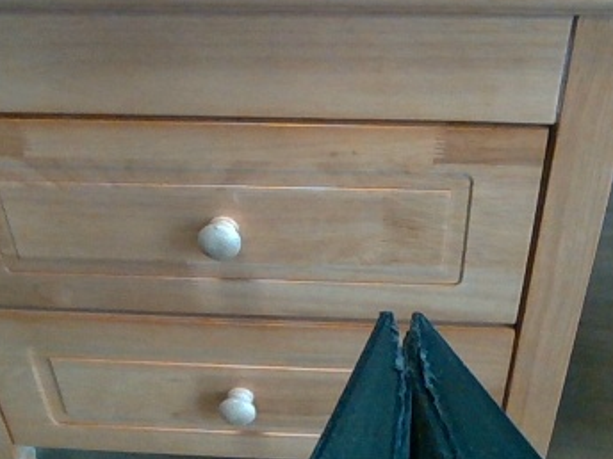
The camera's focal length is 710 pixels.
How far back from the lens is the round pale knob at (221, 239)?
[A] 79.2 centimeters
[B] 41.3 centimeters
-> [B]
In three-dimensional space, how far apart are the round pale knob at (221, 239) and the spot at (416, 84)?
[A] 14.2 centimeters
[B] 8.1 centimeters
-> [A]
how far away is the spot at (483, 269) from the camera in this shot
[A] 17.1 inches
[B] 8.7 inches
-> [A]
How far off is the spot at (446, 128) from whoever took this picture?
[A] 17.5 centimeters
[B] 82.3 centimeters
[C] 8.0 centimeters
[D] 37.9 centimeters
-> [D]
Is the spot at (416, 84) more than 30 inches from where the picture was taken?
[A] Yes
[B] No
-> [B]
